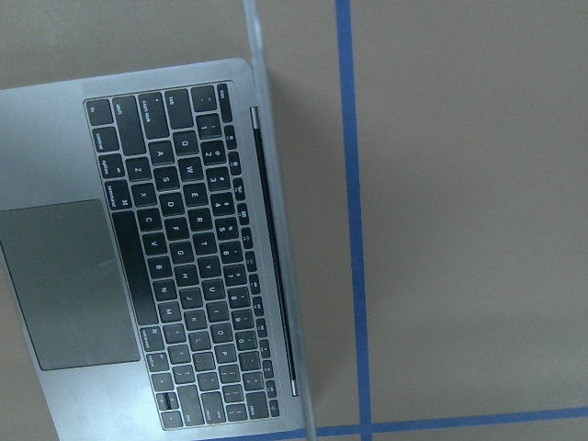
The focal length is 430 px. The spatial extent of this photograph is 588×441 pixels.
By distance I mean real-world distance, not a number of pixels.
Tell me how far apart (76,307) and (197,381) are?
4.33 inches

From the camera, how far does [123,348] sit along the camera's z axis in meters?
0.333

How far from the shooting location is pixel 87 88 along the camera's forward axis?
0.947ft

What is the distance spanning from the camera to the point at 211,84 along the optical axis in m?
0.288

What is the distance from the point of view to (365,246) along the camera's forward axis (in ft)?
1.081

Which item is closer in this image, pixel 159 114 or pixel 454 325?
pixel 159 114

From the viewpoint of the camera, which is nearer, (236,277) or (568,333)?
(236,277)

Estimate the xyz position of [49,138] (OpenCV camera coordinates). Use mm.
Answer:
(-169, -58, 293)

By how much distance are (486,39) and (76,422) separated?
1.408 ft

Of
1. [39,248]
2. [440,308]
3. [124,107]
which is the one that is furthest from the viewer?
[440,308]

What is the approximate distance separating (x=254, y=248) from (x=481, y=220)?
6.83 inches

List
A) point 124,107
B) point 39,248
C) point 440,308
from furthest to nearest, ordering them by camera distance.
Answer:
point 440,308
point 39,248
point 124,107

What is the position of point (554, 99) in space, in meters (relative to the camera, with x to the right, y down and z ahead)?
(0.182, -0.086, 0.297)

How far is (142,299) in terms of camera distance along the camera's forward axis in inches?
12.66

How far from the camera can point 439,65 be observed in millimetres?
293

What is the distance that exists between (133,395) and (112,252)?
0.399ft

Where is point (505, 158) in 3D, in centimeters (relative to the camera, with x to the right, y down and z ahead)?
(15.4, -4.6, 31.0)

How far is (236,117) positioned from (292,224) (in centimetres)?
8.9

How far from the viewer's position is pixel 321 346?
351mm

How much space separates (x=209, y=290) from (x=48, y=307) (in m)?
0.125

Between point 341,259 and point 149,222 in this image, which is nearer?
point 149,222

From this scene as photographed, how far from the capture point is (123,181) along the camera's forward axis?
298mm

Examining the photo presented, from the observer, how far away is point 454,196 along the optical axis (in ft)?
1.044
